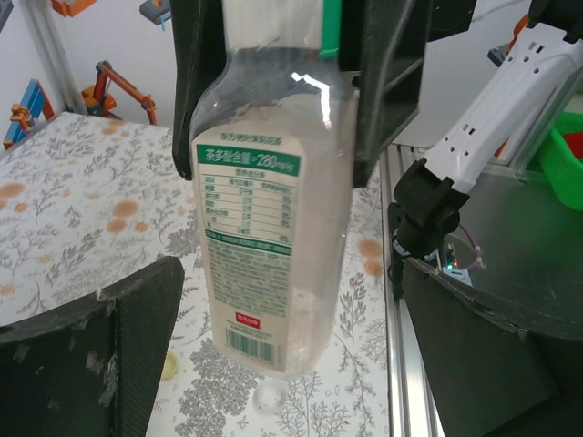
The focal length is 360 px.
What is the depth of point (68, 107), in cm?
83.8
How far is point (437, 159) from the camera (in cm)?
45.5
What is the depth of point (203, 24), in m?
0.14
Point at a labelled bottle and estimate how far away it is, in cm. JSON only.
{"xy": [271, 125], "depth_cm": 12.2}
